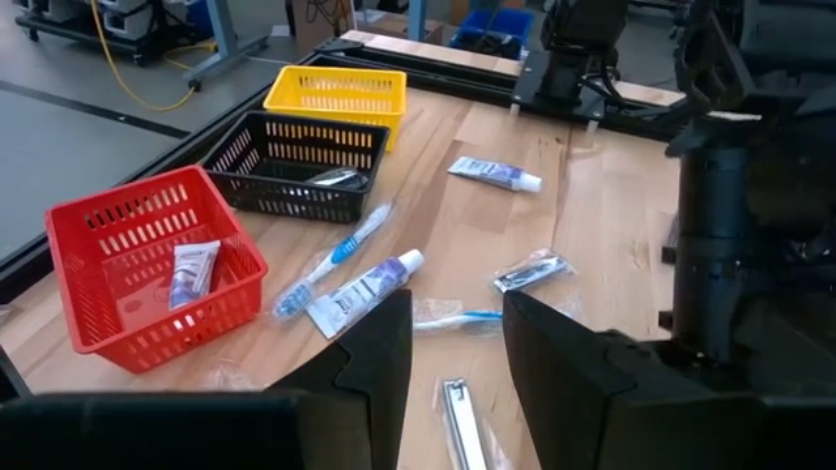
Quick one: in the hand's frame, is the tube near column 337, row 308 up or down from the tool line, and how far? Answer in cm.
Down: 11 cm.

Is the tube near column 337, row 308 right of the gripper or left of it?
Left.

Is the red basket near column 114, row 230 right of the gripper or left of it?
Left.

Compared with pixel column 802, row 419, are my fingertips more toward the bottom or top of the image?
Top.

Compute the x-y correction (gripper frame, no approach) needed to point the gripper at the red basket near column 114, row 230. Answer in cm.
Left: 26 cm and down: 5 cm.

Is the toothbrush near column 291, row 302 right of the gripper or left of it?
Left.

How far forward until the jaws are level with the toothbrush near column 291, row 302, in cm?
18 cm.

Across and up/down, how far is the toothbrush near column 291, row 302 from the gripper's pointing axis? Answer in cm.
Left: 11 cm and down: 10 cm.

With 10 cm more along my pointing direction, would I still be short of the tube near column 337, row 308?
Yes.

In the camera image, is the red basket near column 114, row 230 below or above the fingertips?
Above.

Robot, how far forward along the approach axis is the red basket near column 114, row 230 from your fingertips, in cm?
22 cm.

